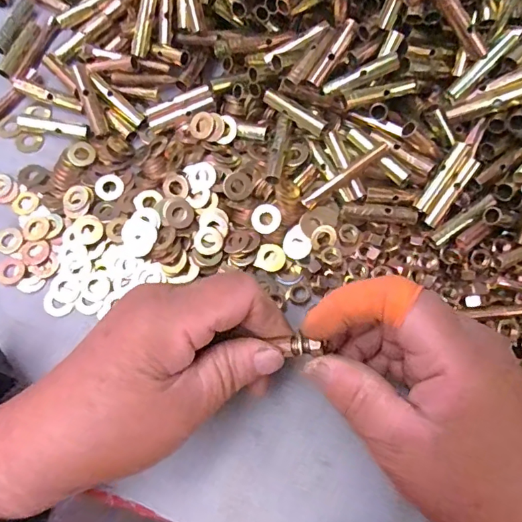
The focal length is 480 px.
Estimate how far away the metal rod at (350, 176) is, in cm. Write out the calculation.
Opposite edges: (304, 206), (388, 145)
Real size ≈ 5.9 cm
Apparent size = sqrt((388 - 304)^2 + (206 - 145)^2) = 104 px
Depth = focal length * real size / apparent size = 480 * 5.9 / 104 = 27.2 cm
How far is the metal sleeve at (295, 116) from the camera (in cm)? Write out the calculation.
Opposite edges: (264, 94), (322, 130)
Real size ≈ 4.1 cm
Apparent size = sqrt((322 - 264)^2 + (130 - 94)^2) = 68 px
Depth = focal length * real size / apparent size = 480 * 4.1 / 68 = 28.9 cm
